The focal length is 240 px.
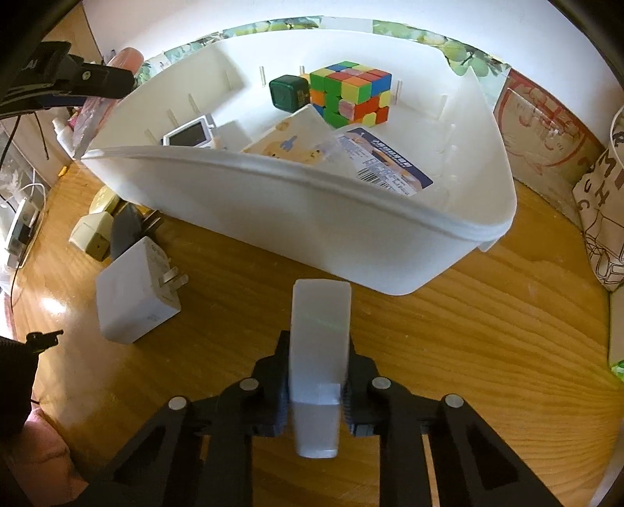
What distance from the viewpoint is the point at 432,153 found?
0.18m

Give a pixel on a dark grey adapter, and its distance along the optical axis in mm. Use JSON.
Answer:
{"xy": [128, 230], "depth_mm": 142}

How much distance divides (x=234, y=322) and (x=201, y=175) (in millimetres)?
86

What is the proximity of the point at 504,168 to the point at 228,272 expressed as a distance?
15.7cm

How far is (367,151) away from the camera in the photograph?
0.444ft

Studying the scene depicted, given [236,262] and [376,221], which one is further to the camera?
[236,262]

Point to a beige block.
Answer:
(93, 233)

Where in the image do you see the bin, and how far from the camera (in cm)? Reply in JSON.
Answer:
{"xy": [312, 218], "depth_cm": 8.7}

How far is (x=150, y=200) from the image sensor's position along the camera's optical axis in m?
0.15

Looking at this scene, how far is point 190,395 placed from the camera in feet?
0.39

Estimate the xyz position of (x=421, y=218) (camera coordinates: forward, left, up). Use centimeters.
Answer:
(5.9, -2.8, 1.5)

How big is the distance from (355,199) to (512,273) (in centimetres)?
15.7

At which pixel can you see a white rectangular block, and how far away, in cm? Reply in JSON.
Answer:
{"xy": [319, 351], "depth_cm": 8.5}

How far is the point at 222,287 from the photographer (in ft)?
0.48

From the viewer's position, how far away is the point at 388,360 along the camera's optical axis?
0.405 ft

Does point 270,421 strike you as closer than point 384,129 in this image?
Yes

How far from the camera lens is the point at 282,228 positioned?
10.6 cm

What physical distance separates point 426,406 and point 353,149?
145 mm

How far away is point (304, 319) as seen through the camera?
0.09m

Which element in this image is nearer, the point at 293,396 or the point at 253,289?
the point at 293,396

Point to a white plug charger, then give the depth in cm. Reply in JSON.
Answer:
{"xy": [136, 289], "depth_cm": 11.6}

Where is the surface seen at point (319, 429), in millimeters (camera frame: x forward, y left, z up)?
(86, -2, -64)
